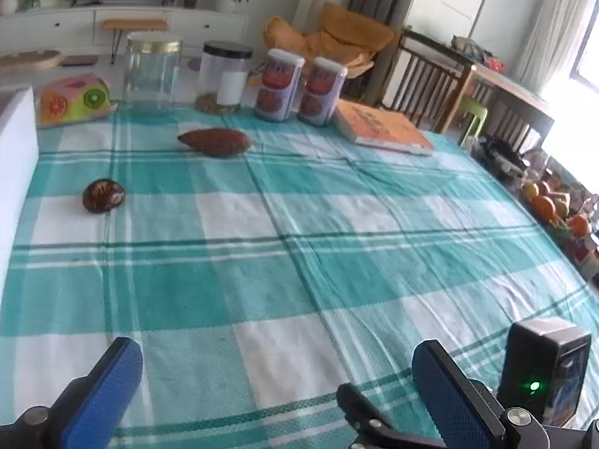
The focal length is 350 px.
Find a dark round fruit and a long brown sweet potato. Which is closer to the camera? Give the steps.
Dark round fruit: pixel (103, 195), depth ≈ 32.6 cm
Long brown sweet potato: pixel (215, 141), depth ≈ 44.4 cm
Depths: 32.6 < 44.4
Closer: dark round fruit
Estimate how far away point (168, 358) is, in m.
0.244
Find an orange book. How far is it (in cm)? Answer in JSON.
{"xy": [383, 130], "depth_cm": 64.5}
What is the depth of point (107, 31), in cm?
206.8
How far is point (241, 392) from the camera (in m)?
0.239
